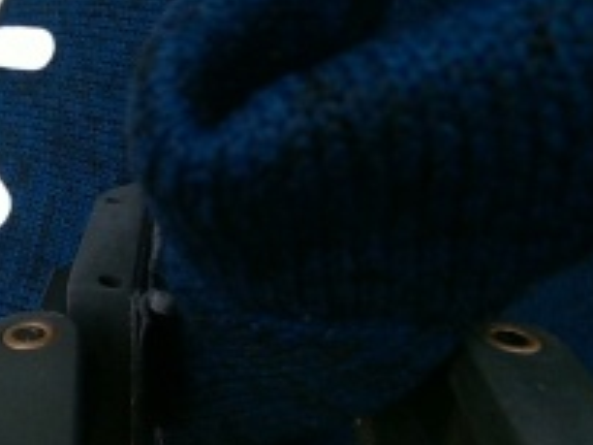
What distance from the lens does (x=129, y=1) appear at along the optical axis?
0.501 feet

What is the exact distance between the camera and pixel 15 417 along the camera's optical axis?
0.057m

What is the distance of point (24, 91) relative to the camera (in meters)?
0.154

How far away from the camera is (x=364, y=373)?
7.2 cm

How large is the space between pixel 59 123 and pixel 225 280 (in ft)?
0.351

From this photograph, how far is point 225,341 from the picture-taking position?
7.3 cm

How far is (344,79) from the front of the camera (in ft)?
0.171

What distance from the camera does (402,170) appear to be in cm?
5.2

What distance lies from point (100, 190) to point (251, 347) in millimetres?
80

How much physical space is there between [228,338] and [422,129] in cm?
3.4

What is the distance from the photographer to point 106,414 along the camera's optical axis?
0.254ft

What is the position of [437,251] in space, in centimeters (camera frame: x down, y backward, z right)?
(0.3, -5.9, 1.2)

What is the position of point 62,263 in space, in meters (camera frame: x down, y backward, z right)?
(0.009, -0.132, -0.051)

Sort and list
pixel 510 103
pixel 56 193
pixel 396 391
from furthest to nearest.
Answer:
1. pixel 56 193
2. pixel 396 391
3. pixel 510 103

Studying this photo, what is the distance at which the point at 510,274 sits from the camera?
6.2 cm

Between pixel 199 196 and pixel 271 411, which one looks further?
pixel 271 411

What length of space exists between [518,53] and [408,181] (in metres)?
0.013

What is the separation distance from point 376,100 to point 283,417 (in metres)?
0.045

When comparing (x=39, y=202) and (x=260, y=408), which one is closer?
(x=260, y=408)

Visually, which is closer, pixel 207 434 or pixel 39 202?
pixel 207 434

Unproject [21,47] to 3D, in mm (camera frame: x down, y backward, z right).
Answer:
(-47, -157, -73)

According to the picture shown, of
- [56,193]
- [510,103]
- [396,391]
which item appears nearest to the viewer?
[510,103]
